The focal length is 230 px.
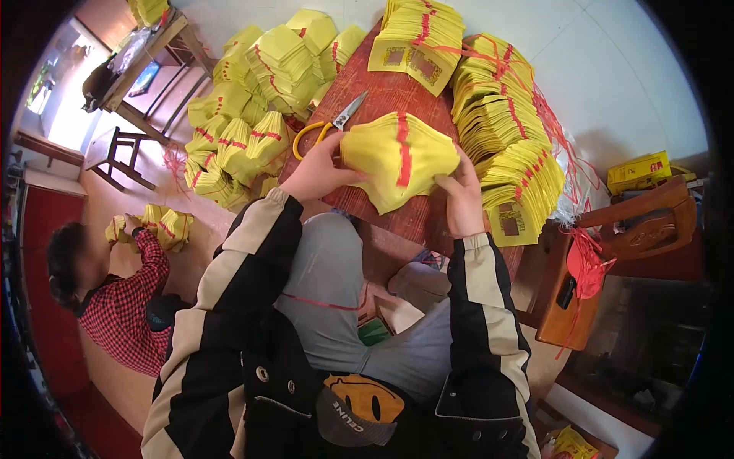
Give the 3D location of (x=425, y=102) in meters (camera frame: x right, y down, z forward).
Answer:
(0.159, -0.316, 0.494)

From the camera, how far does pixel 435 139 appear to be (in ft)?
1.182

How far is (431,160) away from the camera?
1.158 ft

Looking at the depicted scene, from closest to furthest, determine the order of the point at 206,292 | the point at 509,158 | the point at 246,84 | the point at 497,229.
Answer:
the point at 206,292
the point at 509,158
the point at 497,229
the point at 246,84

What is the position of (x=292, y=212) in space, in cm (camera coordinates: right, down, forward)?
(-10.3, -2.9, 34.4)

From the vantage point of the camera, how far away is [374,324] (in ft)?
1.904

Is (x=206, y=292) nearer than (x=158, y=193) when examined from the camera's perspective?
Yes

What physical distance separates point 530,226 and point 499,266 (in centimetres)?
14.2

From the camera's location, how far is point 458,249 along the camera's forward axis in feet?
1.204

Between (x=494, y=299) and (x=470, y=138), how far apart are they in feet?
1.137

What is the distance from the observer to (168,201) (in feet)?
2.912

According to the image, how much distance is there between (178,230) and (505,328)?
3.731 ft

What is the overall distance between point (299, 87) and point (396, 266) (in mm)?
791

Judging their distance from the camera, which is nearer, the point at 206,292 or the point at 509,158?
the point at 206,292

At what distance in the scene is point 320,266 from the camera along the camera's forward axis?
375mm

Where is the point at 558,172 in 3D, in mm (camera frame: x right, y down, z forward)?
(461, -138, 385)

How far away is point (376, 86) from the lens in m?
0.488

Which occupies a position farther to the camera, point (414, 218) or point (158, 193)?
point (158, 193)

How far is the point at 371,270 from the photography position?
932 mm

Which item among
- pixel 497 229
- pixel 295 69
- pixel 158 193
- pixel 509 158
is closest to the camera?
pixel 509 158

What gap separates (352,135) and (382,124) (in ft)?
0.187

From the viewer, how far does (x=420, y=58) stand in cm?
43.0

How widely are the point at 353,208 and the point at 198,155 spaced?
2.087ft
